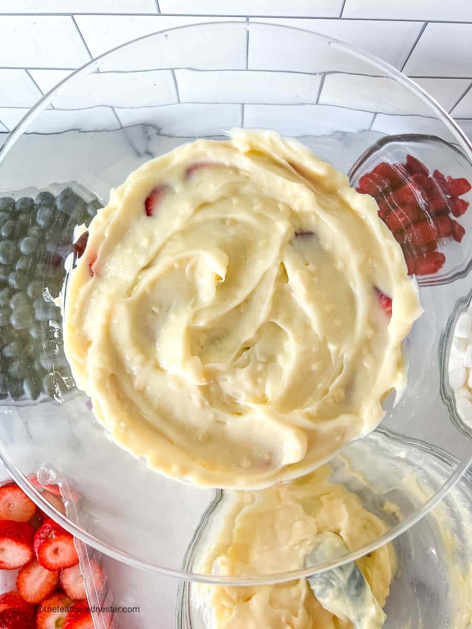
[request] distance from camera to the white subway tile at (330, 57), in m? Number only.
[reply] 0.714
[request] Along whichever side is longest, how long is the white subway tile at (330, 57), in m? Number only.
[reply] 0.145
